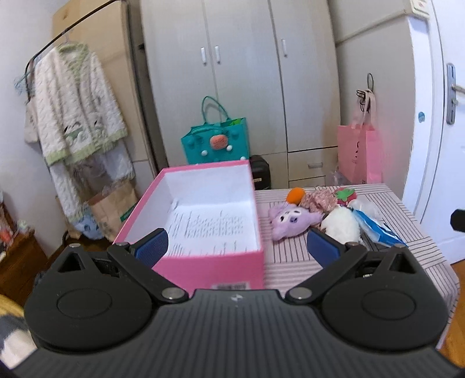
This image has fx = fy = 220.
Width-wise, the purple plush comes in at 0.09 m.
